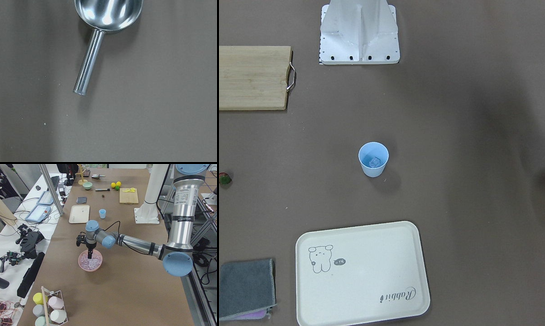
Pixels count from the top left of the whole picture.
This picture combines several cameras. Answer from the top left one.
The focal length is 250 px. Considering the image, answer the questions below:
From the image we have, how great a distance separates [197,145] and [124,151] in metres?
0.115

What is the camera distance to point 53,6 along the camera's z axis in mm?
389

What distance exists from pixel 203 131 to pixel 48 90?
0.253 meters

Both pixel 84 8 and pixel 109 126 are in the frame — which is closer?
pixel 84 8

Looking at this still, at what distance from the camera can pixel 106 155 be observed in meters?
0.400

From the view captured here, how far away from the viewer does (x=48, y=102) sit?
0.391m

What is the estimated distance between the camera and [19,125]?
1.271 feet

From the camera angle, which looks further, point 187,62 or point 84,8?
point 187,62

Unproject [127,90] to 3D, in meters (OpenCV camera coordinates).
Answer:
(0.031, 0.015, 0.401)

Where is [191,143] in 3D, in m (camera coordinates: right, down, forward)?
(0.130, 0.098, 0.411)

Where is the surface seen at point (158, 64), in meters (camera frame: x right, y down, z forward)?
(0.079, -0.027, 0.404)

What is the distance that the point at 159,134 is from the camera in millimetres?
406

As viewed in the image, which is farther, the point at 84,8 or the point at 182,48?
the point at 182,48

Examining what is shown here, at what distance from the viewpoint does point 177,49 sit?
0.407m

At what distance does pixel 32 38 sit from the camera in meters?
0.387

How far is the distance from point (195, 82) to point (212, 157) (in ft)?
0.401

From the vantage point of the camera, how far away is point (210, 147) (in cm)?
41.3

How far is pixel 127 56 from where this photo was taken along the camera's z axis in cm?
40.0

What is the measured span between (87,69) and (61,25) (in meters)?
0.100

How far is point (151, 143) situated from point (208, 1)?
0.806 ft

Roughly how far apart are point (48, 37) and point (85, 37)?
5.9 cm
